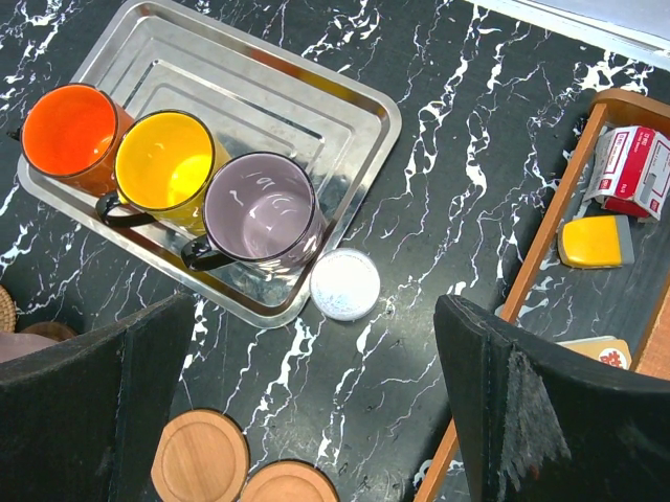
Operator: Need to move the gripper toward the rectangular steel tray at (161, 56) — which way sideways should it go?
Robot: Left
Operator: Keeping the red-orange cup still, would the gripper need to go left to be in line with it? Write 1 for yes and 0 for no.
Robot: 1
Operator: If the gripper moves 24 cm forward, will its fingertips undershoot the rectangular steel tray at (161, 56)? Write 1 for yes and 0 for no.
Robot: 1
